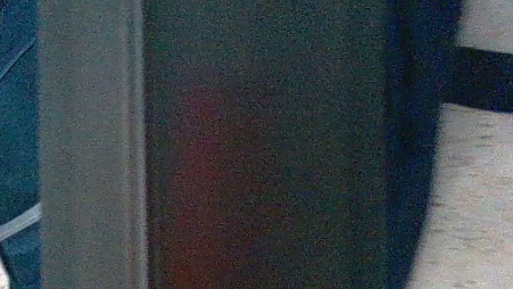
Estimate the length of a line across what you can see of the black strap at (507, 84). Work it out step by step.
Actual size ≈ 2.3 cm
Edge pixels: (504, 112), (511, 55)
Apparent size = √((511 − 504)² + (112 − 55)²) = 57 px
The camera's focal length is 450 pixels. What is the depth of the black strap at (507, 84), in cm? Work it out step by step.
Distance from the camera = focal length × actual size / apparent size = 450 × 2.3 / 57 = 18.2 cm
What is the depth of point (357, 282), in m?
0.06
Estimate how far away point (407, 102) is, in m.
0.20
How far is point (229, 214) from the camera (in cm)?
5.6
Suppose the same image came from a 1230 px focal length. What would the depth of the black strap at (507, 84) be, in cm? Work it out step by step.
Distance from the camera = focal length × actual size / apparent size = 1230 × 2.3 / 57 = 49.6 cm
